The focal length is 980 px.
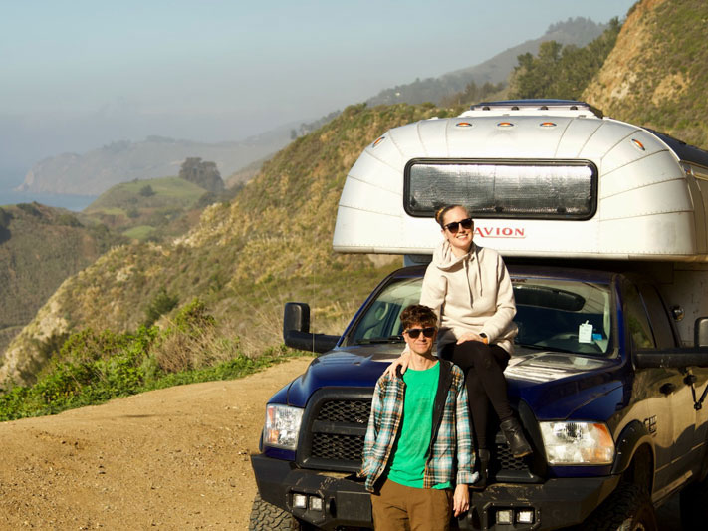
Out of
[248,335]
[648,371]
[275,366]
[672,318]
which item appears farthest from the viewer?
[248,335]

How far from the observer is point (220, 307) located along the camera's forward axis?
4507 cm

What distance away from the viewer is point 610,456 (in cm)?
458

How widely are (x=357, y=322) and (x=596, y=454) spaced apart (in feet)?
6.78

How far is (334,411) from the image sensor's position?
4.73 meters

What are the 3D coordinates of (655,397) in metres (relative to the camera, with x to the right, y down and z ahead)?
(1.70, 0.74, 5.51)

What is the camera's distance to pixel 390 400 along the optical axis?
4231mm

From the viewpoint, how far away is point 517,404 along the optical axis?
4573 millimetres

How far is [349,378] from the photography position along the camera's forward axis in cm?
480

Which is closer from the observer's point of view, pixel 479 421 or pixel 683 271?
pixel 479 421

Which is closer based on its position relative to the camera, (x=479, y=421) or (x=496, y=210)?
(x=479, y=421)

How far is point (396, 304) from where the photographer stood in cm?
629

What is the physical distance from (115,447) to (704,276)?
5.18 meters

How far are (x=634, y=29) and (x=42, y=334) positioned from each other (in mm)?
50290

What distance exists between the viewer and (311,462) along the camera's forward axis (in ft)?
15.4

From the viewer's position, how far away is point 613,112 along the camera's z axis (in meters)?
61.9

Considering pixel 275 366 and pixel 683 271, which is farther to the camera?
pixel 275 366

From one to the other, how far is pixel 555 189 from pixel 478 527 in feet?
10.3

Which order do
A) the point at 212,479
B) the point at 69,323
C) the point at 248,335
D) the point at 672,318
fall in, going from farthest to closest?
the point at 69,323
the point at 248,335
the point at 212,479
the point at 672,318

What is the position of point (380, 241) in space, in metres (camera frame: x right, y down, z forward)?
(0.20, -0.17, 7.15)

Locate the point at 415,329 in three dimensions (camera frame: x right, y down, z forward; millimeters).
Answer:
(266, 275, 4216)

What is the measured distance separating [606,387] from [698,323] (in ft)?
3.11

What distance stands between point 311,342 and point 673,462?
90.5 inches
